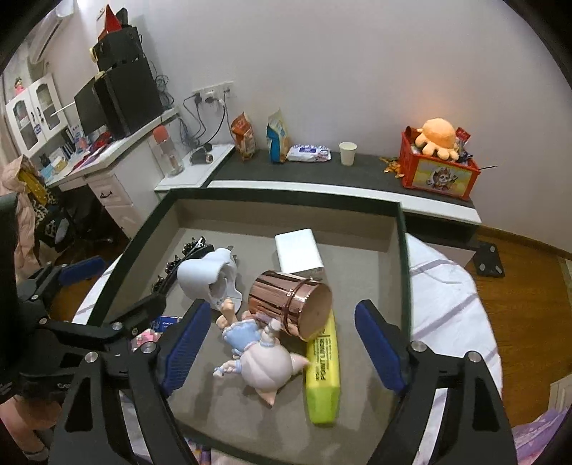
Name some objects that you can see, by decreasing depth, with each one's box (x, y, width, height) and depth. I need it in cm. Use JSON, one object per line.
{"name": "white wet wipes pack", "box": [286, 145, 45, 17], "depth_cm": 94.7}
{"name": "orange snack bag", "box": [231, 112, 25, 49], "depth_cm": 90.4}
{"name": "white paper cup", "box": [339, 142, 18, 24], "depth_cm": 82.7}
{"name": "red storage box", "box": [399, 132, 81, 68], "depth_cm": 67.4}
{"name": "orange octopus plush", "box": [415, 118, 44, 43], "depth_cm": 58.3}
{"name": "dark green tray", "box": [89, 189, 322, 276], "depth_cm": 23.2}
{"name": "white box", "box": [275, 229, 50, 51], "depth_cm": 21.0}
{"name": "white plastic holder", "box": [177, 248, 65, 64], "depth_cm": 17.0}
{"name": "rose gold metallic cylinder", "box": [248, 270, 84, 71], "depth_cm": 14.4}
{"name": "yellow highlighter", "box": [305, 311, 35, 113], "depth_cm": 14.3}

